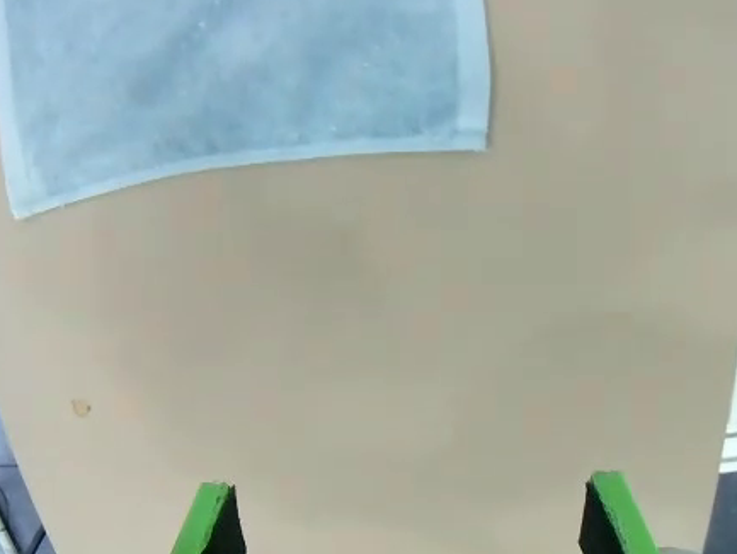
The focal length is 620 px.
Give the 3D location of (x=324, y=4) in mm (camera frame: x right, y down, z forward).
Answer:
(-28, -164, 347)

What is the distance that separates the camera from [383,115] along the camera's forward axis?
1.188ft

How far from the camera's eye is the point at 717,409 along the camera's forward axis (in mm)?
382

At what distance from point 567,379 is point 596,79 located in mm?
195

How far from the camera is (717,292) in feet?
1.182

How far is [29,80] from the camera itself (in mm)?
384

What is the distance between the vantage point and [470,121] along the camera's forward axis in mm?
354

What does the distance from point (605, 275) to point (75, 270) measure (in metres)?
0.368

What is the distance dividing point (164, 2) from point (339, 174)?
163 mm

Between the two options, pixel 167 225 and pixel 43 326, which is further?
pixel 43 326

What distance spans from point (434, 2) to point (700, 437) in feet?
1.132

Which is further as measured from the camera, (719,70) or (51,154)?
(51,154)

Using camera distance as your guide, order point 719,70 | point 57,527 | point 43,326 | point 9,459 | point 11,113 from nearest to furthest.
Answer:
point 719,70 < point 11,113 < point 43,326 < point 57,527 < point 9,459

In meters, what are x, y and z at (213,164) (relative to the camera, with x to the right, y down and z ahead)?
(-0.100, -0.073, 0.385)

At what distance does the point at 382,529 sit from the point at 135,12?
412mm

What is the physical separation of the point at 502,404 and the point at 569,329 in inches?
2.71

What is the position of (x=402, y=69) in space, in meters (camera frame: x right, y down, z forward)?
(0.019, -0.123, 0.353)

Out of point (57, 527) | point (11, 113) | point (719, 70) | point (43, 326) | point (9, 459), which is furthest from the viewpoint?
point (9, 459)

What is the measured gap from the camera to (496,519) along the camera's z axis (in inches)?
17.01

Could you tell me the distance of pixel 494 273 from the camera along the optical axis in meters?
0.380

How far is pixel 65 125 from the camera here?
39.0cm

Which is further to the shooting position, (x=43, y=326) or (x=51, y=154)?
(x=43, y=326)

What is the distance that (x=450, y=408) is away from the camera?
41.0 cm
